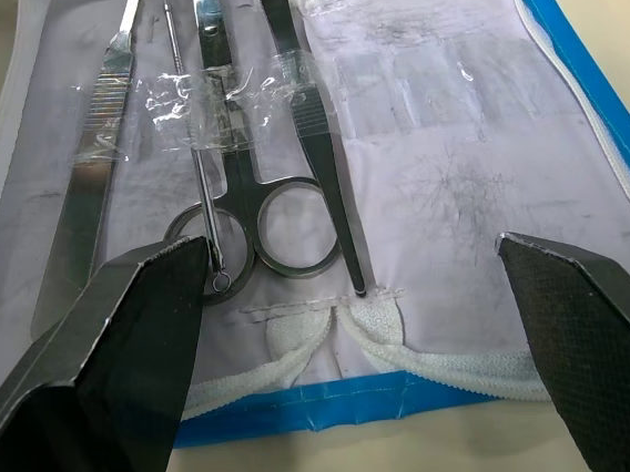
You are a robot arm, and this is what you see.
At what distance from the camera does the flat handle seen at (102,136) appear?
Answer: 4.6 in
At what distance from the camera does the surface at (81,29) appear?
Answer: 5.3 in
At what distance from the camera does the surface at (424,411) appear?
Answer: 3.5 in
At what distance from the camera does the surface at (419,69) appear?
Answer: 5.2 in
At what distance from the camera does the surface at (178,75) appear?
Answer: 5.0 in
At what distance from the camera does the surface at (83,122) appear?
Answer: 4.7 in
